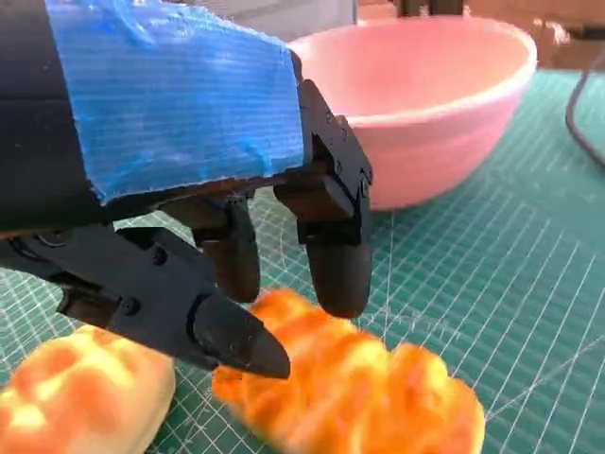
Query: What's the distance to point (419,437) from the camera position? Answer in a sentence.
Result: Point (419,437) has a depth from the camera of 0.123 m.
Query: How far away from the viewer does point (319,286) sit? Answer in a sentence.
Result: Point (319,286) sits 0.143 m from the camera.
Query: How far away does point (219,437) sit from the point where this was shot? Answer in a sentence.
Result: The scene depth at point (219,437) is 0.171 m.
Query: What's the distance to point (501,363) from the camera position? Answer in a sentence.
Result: Relative to the camera, point (501,363) sits at a depth of 0.176 m.
